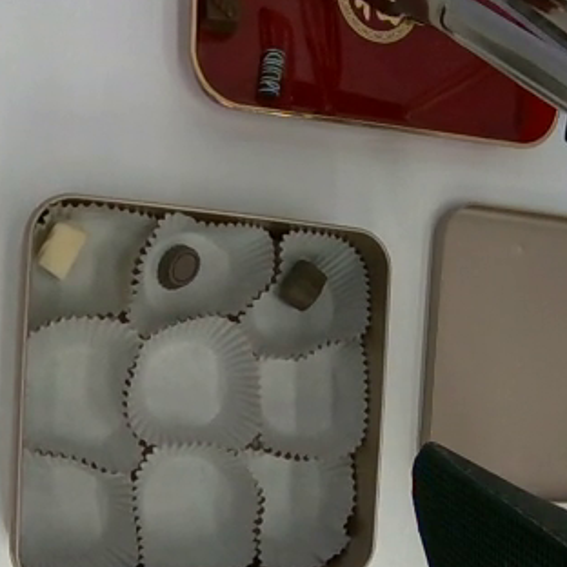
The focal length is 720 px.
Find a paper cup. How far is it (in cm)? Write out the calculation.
Position in the image: (198, 500)
Endpoints: (137, 510), (257, 510)
Size in pixels = 257 - 137 = 120 px
True size: about 6.3 cm
Depth = focal length * true size / size in pixels = 720 * 6.3 / 120 = 37.8 cm
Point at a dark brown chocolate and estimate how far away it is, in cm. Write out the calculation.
Position in the image: (304, 282)
Endpoints: (290, 304), (315, 266)
Size in pixels = sqrt((315 - 290)^2 + (304 - 266)^2) = 45 px
True size: about 2.5 cm
Depth = focal length * true size / size in pixels = 720 * 2.5 / 45 = 40.0 cm
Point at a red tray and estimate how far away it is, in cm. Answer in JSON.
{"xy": [364, 68], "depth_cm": 41.9}
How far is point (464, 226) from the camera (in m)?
0.443
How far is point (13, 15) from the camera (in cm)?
36.1
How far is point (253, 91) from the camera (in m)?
0.398
